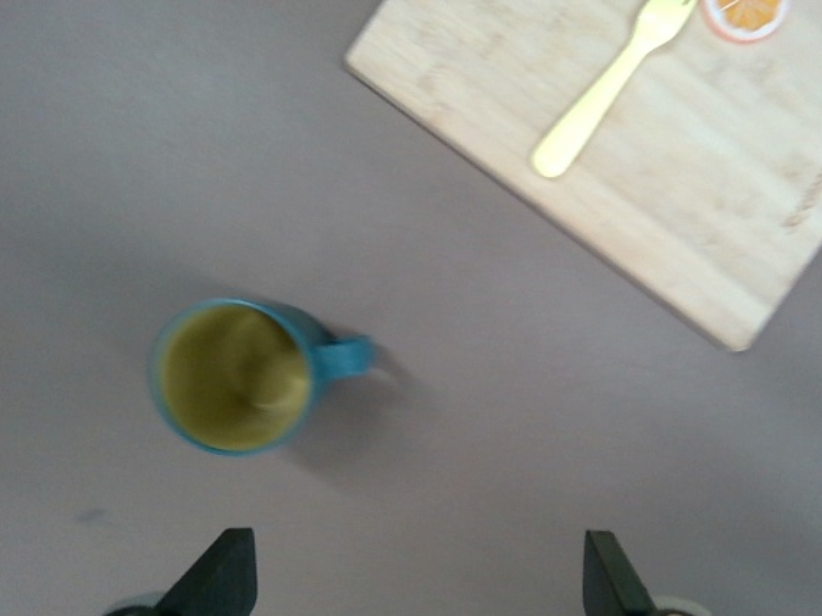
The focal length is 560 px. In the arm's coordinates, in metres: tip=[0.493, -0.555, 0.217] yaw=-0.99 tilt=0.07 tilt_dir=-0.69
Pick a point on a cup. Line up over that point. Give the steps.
Cup: at (238, 377)
Going straight down, the gripper lands at: (418, 420)
Error right in the picture: about -0.120 m
Error up in the picture: about 0.034 m
Picture right, in the arm's axes = (cos(yaw), sin(yaw)) = (cos(-0.99), sin(-0.99)) = (0.549, -0.836)
Picture up, in the arm's axes = (-sin(yaw), cos(yaw)) = (0.836, 0.549)
Move = error right * picture right + error up * picture up = -0.120 * (0.549, -0.836) + 0.034 * (0.836, 0.549) = (-0.037, 0.119) m
Goal = tip + move = (0.493, -0.555) + (-0.037, 0.119) = (0.456, -0.436) m
Distance to move = sqrt((-0.037)^2 + 0.119^2) = 0.125 m
Lined up before moving (within 0.02 m)? 0.125 >= 0.02, so no
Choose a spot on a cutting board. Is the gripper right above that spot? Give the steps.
Cutting board: at (681, 159)
Going straight down, the gripper lands at: (418, 420)
Error right in the picture: about 0.178 m
Error up in the picture: about 0.174 m
Picture right, in the arm's axes = (cos(yaw), sin(yaw)) = (cos(-0.99), sin(-0.99)) = (0.549, -0.836)
Picture up, in the arm's axes = (-sin(yaw), cos(yaw)) = (0.836, 0.549)
Move = error right * picture right + error up * picture up = 0.178 * (0.549, -0.836) + 0.174 * (0.836, 0.549) = (0.243, -0.053) m
Goal = tip + move = (0.493, -0.555) + (0.243, -0.053) = (0.736, -0.608) m
Distance to move = sqrt(0.243^2 + (-0.053)^2) = 0.249 m
Lined up (within 0.02 m)? 0.249 >= 0.02, so no
